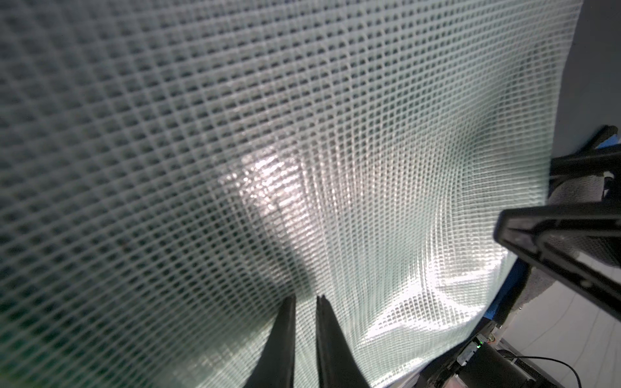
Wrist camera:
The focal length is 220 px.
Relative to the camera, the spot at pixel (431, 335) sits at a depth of 0.165 m.
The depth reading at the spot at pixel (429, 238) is 0.120 m.
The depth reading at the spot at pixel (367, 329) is 0.130 m.
